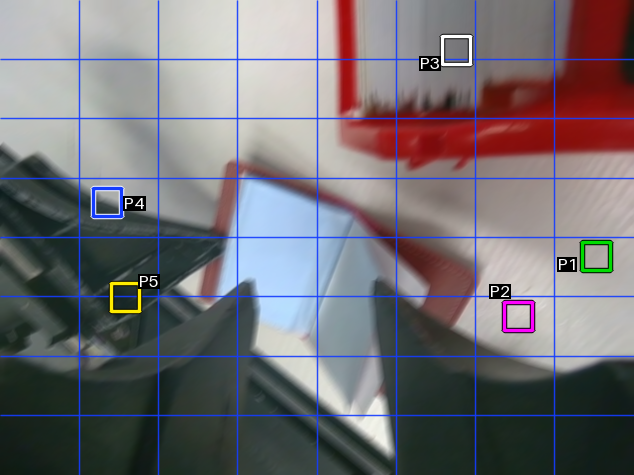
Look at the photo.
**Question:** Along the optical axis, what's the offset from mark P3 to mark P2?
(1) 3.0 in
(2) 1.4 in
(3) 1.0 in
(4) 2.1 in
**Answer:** 1

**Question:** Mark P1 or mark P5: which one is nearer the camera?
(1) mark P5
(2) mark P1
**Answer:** 2

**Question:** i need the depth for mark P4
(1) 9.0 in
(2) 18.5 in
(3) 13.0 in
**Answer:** 1

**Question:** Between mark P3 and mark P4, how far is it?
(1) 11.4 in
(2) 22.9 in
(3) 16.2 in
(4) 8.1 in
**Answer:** 4

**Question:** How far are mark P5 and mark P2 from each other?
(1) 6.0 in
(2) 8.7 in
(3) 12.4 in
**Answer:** 2

